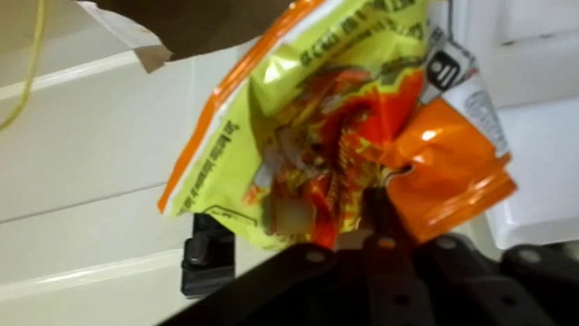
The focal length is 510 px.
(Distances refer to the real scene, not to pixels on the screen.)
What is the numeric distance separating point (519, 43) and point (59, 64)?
2.512 feet

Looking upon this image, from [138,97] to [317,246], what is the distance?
67.5 centimetres

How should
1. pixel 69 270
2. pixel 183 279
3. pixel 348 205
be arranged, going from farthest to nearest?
pixel 69 270 → pixel 183 279 → pixel 348 205

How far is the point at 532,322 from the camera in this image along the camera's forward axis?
0.09 metres

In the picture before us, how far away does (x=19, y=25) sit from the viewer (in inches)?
37.22

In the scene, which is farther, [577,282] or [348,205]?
[348,205]

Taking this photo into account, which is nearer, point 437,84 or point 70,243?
point 437,84

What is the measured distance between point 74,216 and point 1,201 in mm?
135

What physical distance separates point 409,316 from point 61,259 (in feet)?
2.02

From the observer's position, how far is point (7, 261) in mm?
644

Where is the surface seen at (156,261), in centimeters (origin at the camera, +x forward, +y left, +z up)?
(58.2, 15.2, -11.4)

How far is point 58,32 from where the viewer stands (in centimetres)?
89.4

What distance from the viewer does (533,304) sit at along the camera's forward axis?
0.313 feet

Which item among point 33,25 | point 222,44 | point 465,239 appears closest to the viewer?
point 465,239

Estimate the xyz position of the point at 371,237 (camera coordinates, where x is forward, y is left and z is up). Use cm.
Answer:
(13.0, -2.1, -1.9)

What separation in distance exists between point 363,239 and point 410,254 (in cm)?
1.8

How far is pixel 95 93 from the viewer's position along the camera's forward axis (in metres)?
0.78

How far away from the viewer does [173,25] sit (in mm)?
435

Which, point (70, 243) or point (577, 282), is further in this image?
point (70, 243)

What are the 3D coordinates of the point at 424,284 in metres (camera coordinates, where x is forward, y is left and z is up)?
(0.101, -0.027, -0.024)

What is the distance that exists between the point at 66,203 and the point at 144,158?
0.12m

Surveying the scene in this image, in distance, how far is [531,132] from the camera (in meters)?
0.33

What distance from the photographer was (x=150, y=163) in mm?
668
